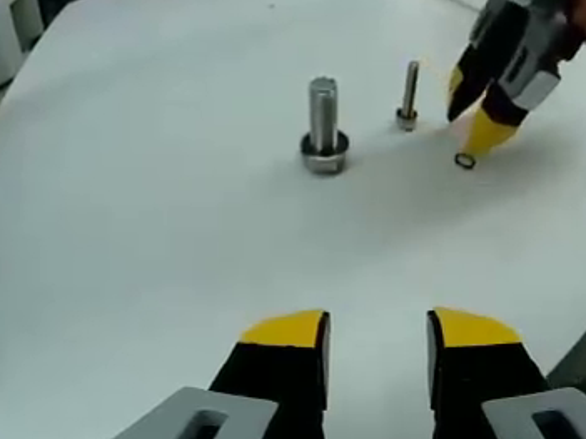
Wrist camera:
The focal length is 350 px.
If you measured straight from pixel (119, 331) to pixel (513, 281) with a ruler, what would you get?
approx. 9.6 in
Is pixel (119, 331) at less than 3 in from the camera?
no
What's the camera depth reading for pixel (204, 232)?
approx. 9.3 in
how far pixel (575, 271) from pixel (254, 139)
approx. 10.5 in
